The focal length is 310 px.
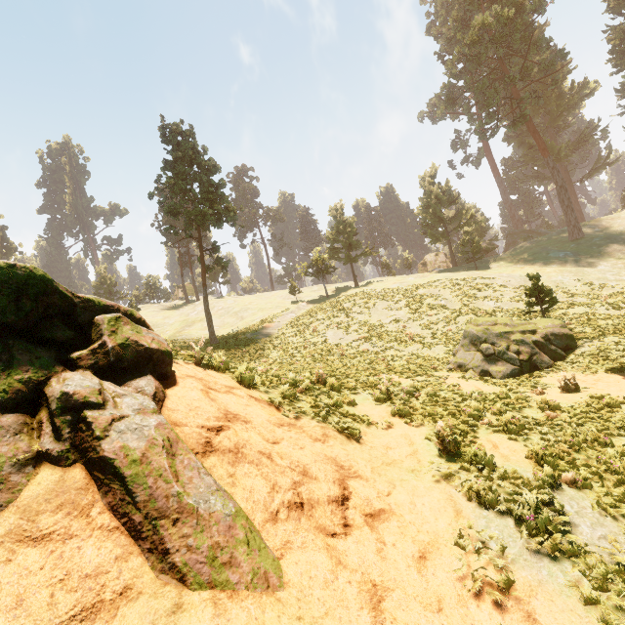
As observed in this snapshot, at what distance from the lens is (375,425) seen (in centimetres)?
982

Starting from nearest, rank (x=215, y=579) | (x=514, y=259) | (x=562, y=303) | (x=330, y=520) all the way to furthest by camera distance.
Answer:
1. (x=215, y=579)
2. (x=330, y=520)
3. (x=562, y=303)
4. (x=514, y=259)

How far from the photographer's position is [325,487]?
6301mm

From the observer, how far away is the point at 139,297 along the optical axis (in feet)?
215

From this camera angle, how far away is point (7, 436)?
14.8ft

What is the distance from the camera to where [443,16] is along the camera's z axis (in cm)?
5900

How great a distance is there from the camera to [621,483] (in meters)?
6.93

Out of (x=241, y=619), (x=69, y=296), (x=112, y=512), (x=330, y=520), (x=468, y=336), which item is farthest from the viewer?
(x=468, y=336)

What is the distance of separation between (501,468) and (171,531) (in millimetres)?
7153

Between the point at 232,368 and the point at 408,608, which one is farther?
the point at 232,368

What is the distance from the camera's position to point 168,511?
4.35 m

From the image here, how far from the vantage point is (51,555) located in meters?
3.80

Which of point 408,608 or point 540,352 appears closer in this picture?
point 408,608

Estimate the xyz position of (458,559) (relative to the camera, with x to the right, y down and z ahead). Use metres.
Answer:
(2.49, 4.21, 5.34)

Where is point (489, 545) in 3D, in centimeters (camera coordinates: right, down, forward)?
(313, 412, 552)

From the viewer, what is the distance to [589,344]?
1594 cm

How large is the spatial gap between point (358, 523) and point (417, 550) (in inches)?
42.1

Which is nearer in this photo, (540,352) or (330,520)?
(330,520)

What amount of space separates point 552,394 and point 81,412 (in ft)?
47.9

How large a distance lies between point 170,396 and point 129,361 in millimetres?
1093

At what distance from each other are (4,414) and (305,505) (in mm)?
5033

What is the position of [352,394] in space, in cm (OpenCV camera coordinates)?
(157, 324, 1241)

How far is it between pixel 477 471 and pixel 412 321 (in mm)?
20168
